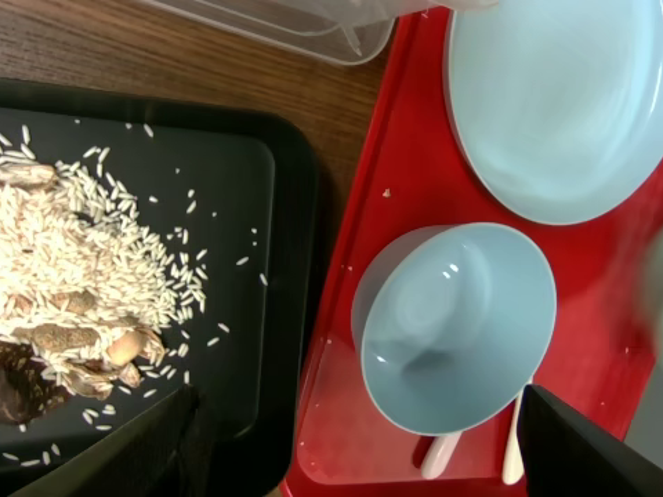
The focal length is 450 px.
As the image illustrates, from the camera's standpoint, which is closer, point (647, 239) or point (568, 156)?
point (568, 156)

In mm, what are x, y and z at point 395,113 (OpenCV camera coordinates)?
(34, -71, 234)

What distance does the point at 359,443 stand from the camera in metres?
0.28

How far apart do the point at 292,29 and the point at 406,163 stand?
8.8 centimetres

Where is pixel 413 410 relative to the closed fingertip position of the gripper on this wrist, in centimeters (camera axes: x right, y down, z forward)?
(4.0, 5.7, 15.3)

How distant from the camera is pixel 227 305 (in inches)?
9.18

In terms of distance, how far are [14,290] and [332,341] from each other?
0.15m

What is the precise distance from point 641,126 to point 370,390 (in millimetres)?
248

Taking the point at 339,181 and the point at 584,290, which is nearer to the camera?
the point at 339,181

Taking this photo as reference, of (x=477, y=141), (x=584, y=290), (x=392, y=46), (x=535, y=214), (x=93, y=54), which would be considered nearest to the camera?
(x=93, y=54)

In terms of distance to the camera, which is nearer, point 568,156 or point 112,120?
point 112,120

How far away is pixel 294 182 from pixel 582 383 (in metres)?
0.29

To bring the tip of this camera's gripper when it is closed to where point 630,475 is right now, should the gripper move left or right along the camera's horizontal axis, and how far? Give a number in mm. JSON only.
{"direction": "right", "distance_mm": 33}

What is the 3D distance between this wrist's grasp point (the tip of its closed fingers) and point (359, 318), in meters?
0.13

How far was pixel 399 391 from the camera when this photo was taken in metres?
0.26

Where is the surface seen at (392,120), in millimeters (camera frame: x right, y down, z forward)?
(33, -67, 235)

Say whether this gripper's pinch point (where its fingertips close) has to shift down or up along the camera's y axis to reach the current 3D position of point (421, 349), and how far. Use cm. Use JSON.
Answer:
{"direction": "down", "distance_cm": 2.9}

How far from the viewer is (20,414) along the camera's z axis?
193 millimetres

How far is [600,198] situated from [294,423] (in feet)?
0.79

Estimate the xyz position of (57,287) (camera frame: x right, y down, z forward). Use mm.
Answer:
(-115, 17, 196)

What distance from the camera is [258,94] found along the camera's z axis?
0.21 metres

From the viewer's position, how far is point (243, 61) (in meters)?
0.21

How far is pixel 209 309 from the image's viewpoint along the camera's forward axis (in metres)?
0.23

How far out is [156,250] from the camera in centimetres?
21.5

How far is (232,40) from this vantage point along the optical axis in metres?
0.20

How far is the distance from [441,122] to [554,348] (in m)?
0.19

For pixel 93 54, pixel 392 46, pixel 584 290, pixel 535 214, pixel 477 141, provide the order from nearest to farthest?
pixel 93 54
pixel 392 46
pixel 477 141
pixel 535 214
pixel 584 290
